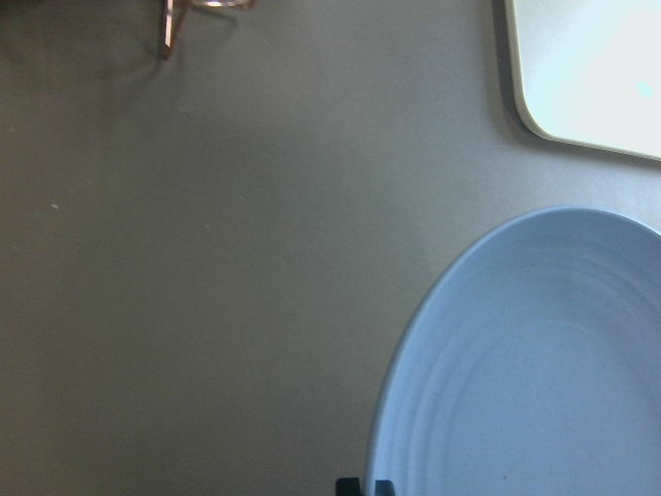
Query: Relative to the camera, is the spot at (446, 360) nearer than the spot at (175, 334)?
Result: Yes
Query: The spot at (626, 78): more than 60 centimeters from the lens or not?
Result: No
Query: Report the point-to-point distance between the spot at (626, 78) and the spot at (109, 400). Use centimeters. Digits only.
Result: 51.1
